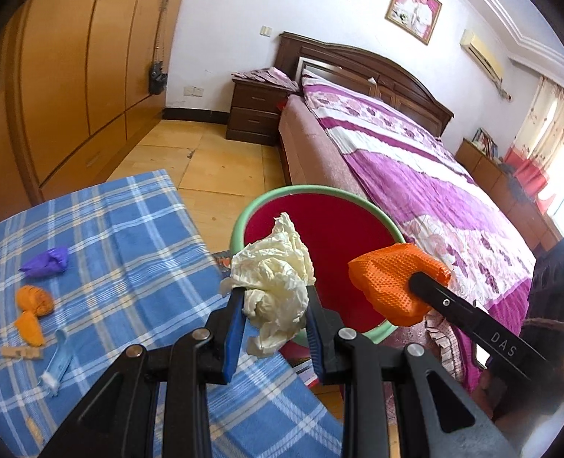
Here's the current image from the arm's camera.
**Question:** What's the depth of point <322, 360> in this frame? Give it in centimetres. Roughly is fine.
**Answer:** 7 cm

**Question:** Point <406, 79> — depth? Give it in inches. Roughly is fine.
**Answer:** 65 in

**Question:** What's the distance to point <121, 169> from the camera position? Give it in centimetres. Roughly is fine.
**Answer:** 114 cm

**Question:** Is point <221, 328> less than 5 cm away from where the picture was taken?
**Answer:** no

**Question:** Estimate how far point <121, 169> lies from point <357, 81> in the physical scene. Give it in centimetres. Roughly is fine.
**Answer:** 200 cm

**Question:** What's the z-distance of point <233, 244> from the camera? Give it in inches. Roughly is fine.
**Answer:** 10 in

